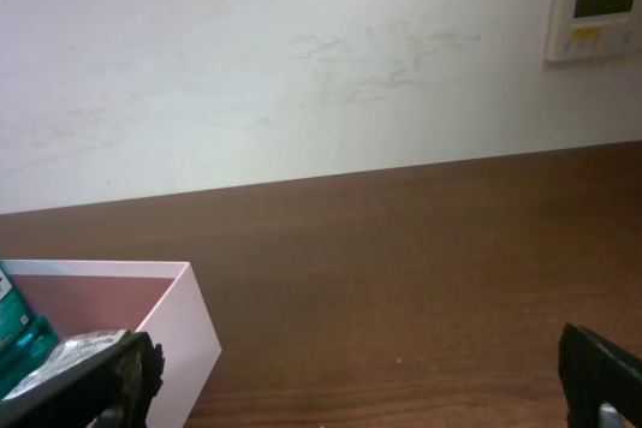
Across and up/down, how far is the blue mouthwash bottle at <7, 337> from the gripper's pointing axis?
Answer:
Left by 0.259m, down by 0.141m.
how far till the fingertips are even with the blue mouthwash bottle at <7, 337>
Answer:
0.156m.
